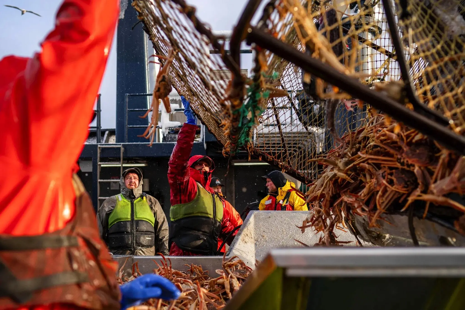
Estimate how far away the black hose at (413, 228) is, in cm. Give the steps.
Opposite edges: (409, 206), (415, 246)
Real size ≈ 15.0 cm
Size in the image = √((415 - 409)² + (246 - 206)²) = 40 px
Focal length ≈ 350 px
Distance from the camera = focal length · real size / size in the image = 350 · 15.0 / 40 = 131.2 cm
